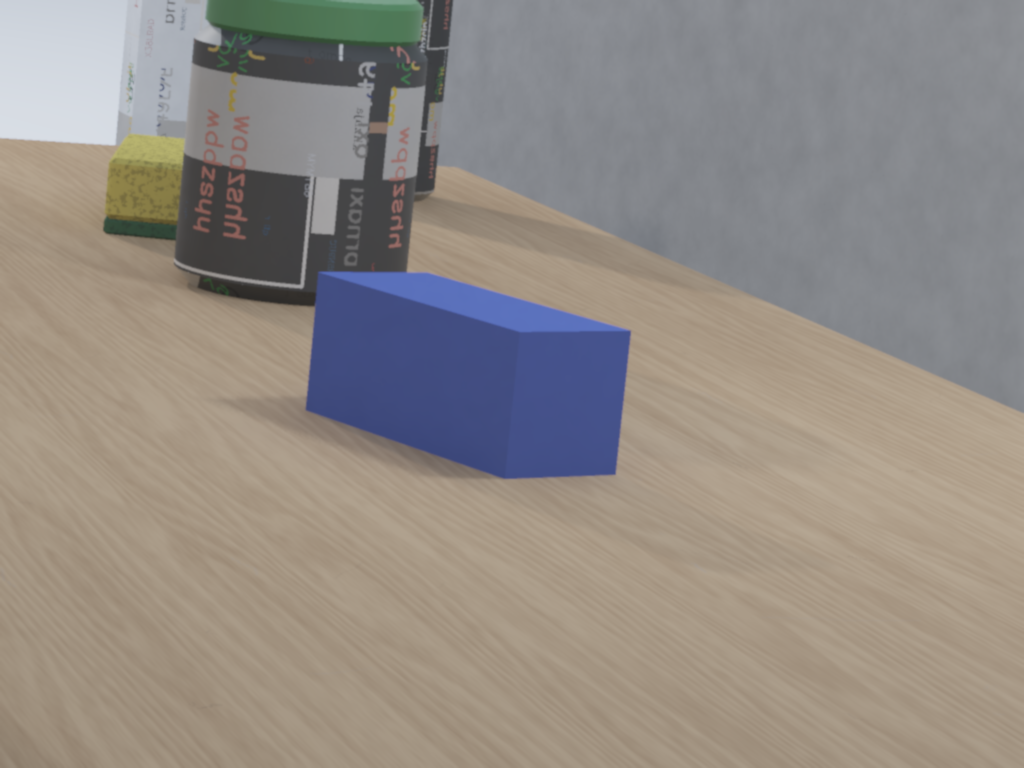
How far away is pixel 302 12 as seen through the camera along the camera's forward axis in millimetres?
1384

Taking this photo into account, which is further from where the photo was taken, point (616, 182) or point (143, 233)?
point (616, 182)

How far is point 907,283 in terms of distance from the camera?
5.034 m

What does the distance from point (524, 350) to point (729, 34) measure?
4320mm

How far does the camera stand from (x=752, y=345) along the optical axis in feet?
4.661

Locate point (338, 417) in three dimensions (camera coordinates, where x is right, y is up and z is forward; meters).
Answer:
(-0.051, -0.010, 1.179)

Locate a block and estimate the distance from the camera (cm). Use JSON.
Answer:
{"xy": [468, 374], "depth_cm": 112.8}

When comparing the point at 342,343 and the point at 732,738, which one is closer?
the point at 732,738

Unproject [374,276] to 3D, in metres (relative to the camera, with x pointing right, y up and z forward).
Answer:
(-0.041, 0.032, 1.190)

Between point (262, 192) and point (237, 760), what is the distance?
2.038 ft

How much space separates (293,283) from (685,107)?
4.121 m

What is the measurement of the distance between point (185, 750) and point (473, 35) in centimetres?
525.1

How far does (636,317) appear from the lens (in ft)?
4.793

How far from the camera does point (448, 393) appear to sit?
1136 millimetres

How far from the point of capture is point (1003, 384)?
485.9 centimetres

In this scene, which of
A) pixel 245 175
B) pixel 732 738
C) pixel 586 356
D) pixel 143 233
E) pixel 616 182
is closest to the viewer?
pixel 732 738

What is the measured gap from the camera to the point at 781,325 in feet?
4.852

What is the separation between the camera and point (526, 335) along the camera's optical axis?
111.0 centimetres
